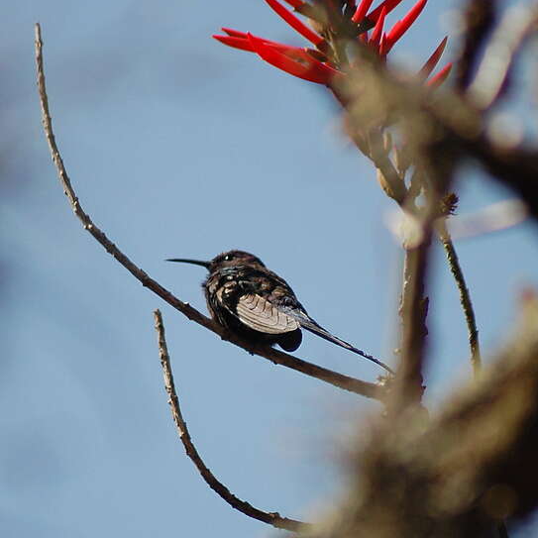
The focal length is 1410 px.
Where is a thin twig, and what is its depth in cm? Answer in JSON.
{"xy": [155, 285], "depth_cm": 86.1}
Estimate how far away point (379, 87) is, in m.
0.54
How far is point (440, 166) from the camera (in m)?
0.53
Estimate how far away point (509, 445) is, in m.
0.53
